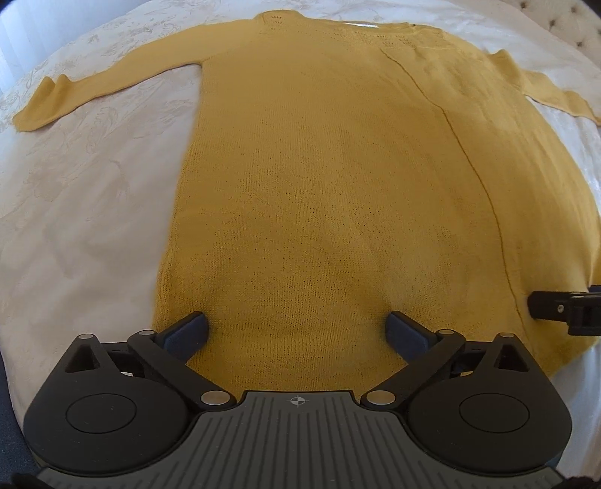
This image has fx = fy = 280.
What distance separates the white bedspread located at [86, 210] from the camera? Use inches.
About 6.4 in
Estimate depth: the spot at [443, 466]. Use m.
About 0.036 m
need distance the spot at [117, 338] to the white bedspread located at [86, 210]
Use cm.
About 10.2 cm
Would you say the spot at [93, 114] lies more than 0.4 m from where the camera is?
No
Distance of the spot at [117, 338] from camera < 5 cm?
No
